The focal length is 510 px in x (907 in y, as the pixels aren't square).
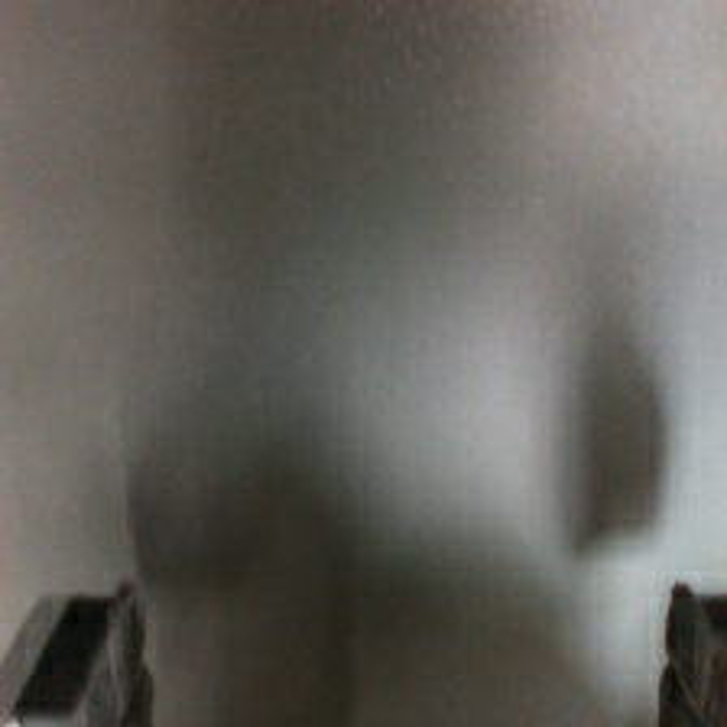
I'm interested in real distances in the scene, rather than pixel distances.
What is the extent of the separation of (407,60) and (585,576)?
0.202 feet

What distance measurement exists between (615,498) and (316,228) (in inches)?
2.32

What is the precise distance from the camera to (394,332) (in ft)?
0.270

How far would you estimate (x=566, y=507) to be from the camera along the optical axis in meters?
0.091

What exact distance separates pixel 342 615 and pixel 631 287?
0.058m

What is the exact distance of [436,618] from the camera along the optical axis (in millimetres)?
95

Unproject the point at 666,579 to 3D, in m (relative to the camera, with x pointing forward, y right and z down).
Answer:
(0.096, 0.055, 0.023)

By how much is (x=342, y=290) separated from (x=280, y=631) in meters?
0.038

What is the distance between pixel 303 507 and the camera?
88 millimetres

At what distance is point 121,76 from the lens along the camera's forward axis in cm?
7.2

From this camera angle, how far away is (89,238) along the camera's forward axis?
7.6 centimetres

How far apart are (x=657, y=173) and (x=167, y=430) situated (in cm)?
8.0

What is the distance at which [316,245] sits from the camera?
0.078 metres

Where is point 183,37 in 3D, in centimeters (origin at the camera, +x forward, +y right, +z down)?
(7.1, -2.6, -2.5)

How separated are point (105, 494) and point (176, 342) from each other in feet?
0.067

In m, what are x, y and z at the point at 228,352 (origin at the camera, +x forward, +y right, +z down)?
(0.081, -0.022, 0.000)

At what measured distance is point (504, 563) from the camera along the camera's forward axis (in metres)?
0.093

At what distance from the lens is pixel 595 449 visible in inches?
3.50
